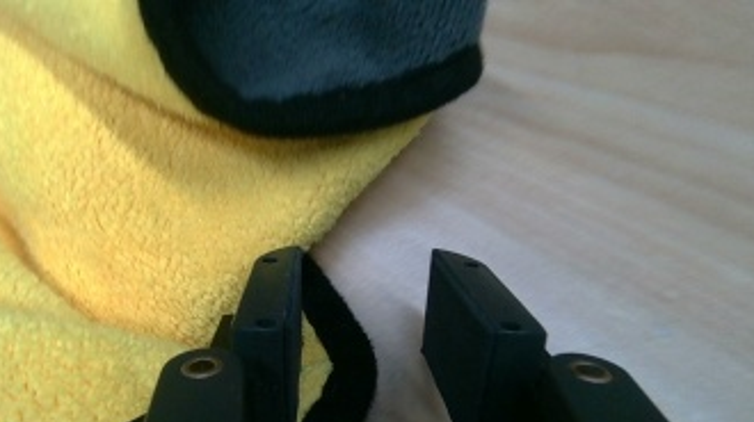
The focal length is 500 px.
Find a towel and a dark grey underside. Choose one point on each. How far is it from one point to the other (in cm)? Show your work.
Towel: at (67, 199), depth ≈ 11.4 cm
Dark grey underside: at (261, 39), depth ≈ 12.1 cm
Difference in the image plane ≈ 5.9 cm
Depth difference = 12.1 - 11.4 = 0.7 cm
Total distance = √(difference in the image plane² + depth difference²) = √(5.9² + 0.7²) = 5.9 cm
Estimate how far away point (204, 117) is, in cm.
12.2
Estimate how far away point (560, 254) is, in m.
0.118
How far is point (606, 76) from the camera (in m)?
0.138
